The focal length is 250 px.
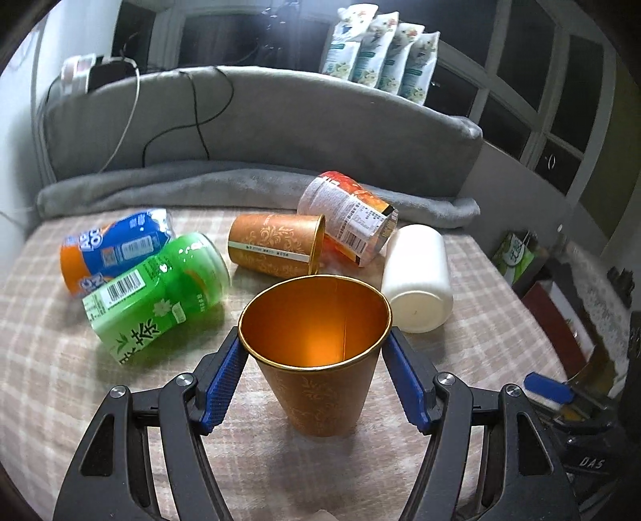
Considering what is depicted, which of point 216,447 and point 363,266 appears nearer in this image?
point 216,447

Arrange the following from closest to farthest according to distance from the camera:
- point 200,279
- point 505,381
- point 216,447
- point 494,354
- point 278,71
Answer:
point 216,447 → point 200,279 → point 505,381 → point 494,354 → point 278,71

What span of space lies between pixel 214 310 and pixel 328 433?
0.14 m

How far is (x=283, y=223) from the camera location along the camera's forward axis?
8.68 inches

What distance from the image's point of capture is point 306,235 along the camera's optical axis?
0.21 meters

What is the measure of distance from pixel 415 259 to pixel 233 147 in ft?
0.97

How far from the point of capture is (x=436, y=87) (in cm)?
92.1

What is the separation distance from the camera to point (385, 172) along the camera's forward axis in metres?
0.40

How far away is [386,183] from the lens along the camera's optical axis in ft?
1.36

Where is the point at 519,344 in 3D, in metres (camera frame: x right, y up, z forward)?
(0.277, -0.106, 0.239)

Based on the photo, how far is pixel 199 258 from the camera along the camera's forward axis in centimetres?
17.2

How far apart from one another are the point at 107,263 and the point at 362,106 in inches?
14.98

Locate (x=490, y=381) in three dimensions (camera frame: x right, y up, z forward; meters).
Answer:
(0.188, -0.124, 0.196)

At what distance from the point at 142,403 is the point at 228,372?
1.49 inches

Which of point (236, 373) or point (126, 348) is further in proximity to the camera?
point (126, 348)

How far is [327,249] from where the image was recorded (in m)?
0.30

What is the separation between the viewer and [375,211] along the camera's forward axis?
244 millimetres

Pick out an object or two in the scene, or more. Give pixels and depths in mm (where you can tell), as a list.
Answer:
- blue-orange can (116, 249): 167 mm
- green can (156, 297): 149 mm
- printed noodle cup (349, 217): 250 mm
- grey rolled blanket (240, 184): 318 mm
- orange paper cup (321, 361)
- white cup (417, 281): 195 mm
